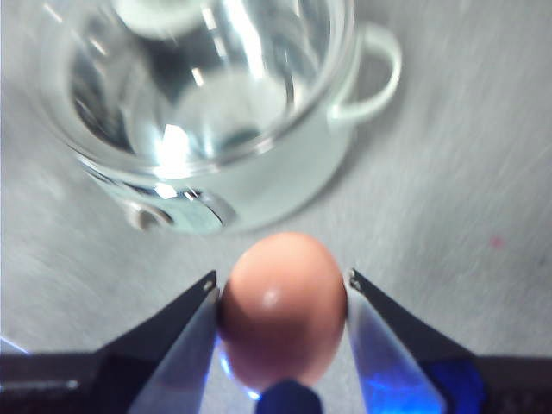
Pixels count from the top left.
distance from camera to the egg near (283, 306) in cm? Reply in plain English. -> Somewhere near 11.0 cm.
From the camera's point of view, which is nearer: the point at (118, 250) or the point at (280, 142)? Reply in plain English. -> Pretty sure it's the point at (280, 142).
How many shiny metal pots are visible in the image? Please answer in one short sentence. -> There is one shiny metal pot visible.
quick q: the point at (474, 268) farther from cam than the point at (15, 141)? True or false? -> False.
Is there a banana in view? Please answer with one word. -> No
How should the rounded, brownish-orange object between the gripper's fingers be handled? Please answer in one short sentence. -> It should be held gently, as it looks like an egg and could crack.
